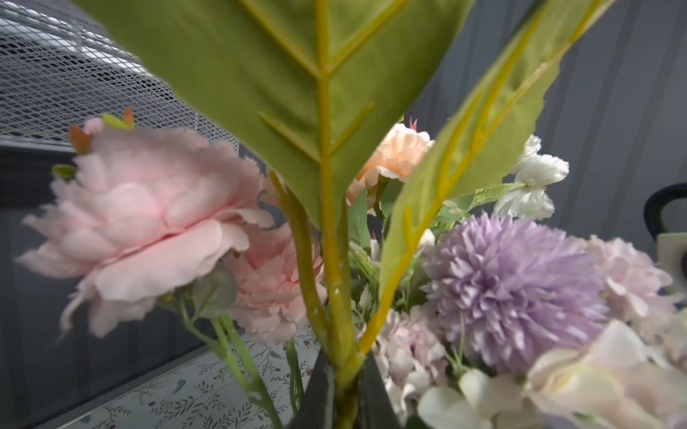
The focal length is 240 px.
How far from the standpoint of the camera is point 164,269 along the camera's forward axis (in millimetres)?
67

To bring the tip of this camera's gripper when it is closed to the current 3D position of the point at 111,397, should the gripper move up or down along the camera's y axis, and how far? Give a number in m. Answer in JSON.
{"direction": "down", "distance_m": 0.210}

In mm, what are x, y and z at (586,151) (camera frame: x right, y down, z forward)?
(425, -104, 420)

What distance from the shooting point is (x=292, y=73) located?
53 millimetres

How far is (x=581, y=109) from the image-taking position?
0.419 m

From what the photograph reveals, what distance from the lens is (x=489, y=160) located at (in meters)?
0.079

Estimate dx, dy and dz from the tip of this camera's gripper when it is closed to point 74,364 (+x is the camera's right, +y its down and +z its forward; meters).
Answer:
(-0.395, 0.154, 0.257)

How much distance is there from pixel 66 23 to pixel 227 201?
1.235 feet

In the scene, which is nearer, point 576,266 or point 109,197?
point 109,197

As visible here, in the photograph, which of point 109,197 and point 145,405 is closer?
point 109,197

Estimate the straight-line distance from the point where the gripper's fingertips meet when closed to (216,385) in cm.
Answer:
44.3

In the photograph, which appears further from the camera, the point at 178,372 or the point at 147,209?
the point at 178,372

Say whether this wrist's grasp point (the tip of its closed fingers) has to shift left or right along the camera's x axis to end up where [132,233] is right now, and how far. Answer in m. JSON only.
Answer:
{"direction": "left", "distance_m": 0.058}

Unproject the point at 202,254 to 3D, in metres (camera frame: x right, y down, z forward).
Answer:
(-0.042, 0.011, 0.072)

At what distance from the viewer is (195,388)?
39.9 centimetres

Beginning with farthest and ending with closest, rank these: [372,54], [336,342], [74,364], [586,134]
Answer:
1. [586,134]
2. [74,364]
3. [336,342]
4. [372,54]

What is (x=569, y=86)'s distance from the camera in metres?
0.426

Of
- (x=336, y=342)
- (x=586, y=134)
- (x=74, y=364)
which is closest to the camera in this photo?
(x=336, y=342)

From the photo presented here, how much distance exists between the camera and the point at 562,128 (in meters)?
0.435

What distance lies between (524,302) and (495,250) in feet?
0.066

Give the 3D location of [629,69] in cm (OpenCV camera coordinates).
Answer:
(45.6, -21.8, 38.4)

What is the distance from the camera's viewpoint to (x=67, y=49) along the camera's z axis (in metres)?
0.253

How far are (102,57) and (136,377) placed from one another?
1.540ft

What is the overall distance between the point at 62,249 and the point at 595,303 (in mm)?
172

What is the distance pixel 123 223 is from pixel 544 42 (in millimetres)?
120

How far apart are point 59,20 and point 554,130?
2.374 feet

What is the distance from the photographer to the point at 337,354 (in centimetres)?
7.4
